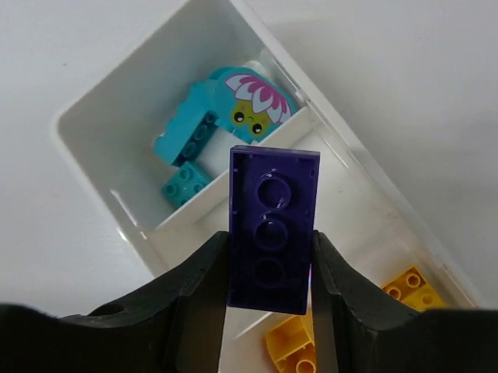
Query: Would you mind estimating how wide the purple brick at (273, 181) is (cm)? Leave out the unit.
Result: 2.8
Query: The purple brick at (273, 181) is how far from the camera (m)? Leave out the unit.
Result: 0.128
